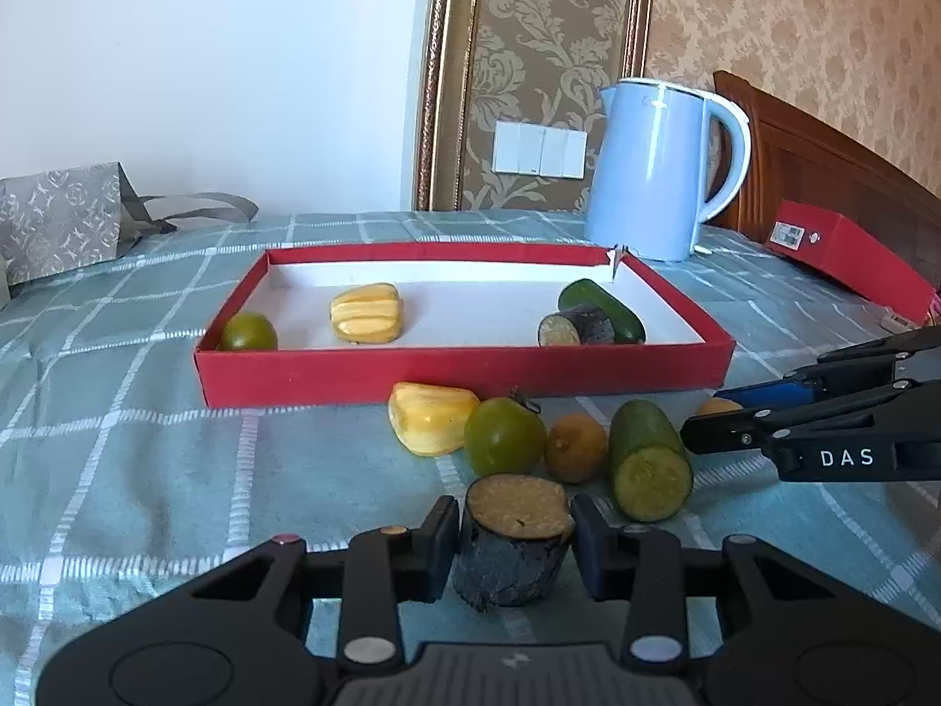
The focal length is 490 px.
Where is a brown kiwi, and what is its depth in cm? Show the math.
Position in the image: (576, 449)
Edge pixels: (573, 484), (579, 413)
Size in pixels = sqrt((579 - 573)^2 + (484 - 413)^2) = 71 px
True size ≈ 3.1 cm
Depth = focal length * true size / size in pixels = 490 * 3.1 / 71 = 21.4 cm
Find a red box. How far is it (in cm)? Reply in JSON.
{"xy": [853, 259], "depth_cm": 59.9}
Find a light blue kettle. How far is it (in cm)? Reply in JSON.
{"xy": [657, 171], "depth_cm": 54.1}
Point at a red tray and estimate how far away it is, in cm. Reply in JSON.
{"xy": [455, 373], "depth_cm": 24.6}
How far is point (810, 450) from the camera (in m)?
0.149
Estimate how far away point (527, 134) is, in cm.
74.8
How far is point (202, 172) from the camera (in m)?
0.639
